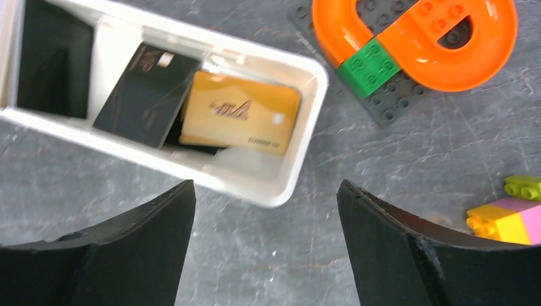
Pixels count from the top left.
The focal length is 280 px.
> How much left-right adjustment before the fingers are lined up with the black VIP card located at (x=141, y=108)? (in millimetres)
97 millimetres left.
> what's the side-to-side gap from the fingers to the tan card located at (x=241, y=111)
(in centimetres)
Something like 2.1 centimetres left.
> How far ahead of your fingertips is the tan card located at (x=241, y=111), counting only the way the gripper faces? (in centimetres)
About 8.7 centimetres.
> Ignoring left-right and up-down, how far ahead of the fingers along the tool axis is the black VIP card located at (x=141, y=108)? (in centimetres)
8.1 centimetres from the fingertips.
